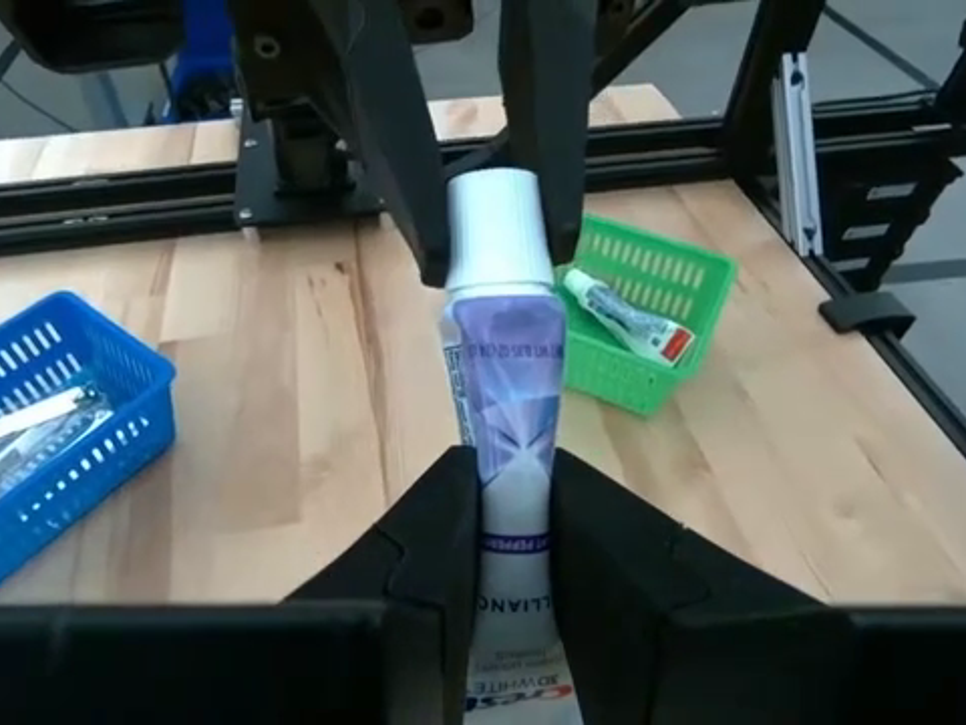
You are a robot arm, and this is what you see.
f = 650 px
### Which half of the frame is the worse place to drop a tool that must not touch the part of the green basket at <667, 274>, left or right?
right

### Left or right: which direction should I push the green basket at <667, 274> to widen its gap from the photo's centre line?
right

